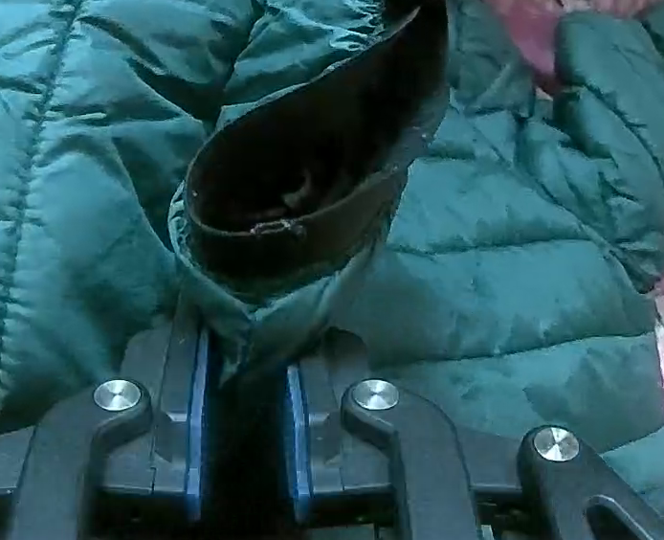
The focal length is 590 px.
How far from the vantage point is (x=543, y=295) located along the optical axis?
23.9 centimetres

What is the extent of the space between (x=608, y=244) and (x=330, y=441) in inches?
8.95

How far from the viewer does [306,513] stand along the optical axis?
7.5 centimetres

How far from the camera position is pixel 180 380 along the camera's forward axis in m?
0.087

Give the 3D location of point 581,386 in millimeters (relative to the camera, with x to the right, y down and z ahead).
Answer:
(102, 51, 225)

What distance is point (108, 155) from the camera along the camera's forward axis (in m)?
0.127

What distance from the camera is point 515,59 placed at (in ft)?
1.072

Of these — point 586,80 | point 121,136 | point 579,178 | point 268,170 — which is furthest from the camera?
point 586,80

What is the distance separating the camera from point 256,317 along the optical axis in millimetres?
87

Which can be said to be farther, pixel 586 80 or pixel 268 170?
pixel 586 80

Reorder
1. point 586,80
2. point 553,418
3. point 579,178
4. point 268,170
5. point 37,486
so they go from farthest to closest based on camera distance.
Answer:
point 586,80, point 579,178, point 553,418, point 268,170, point 37,486

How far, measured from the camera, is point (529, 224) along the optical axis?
0.257 meters

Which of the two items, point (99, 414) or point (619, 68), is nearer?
point (99, 414)

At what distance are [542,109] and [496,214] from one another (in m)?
0.109

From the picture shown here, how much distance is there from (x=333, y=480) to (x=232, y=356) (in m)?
0.027

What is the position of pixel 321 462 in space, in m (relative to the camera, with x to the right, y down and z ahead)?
(-0.001, 0.026, 0.078)

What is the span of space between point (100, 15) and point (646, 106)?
28.3cm

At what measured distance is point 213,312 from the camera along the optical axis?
93 mm

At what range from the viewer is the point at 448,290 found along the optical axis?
224mm

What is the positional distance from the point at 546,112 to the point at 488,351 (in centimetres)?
17.0

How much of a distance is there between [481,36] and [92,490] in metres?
0.309

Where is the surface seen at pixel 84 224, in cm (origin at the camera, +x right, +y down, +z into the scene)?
(-5.4, -0.9, 12.3)

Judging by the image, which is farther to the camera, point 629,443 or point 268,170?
point 629,443
